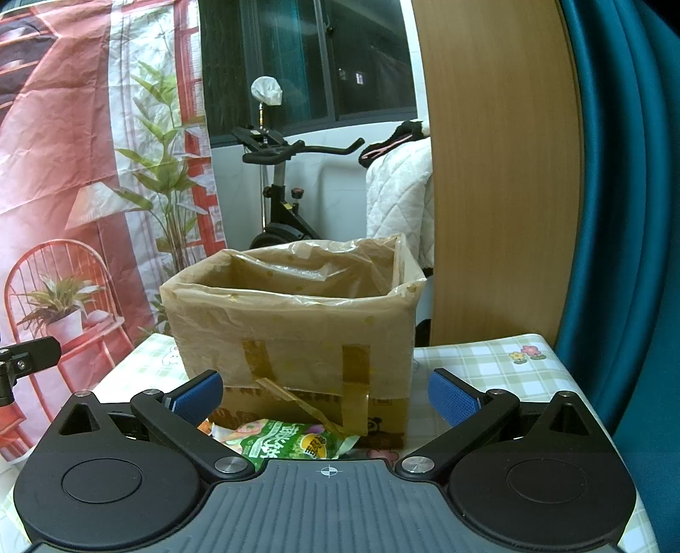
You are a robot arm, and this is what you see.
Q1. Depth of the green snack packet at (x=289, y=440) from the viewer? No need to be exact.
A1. 30 cm

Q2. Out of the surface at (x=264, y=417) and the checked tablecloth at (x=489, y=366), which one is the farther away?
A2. The checked tablecloth at (x=489, y=366)

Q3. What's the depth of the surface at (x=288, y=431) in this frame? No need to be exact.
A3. 32 cm

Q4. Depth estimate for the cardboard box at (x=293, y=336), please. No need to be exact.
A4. 33 cm

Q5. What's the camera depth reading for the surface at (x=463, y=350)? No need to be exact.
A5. 58 cm

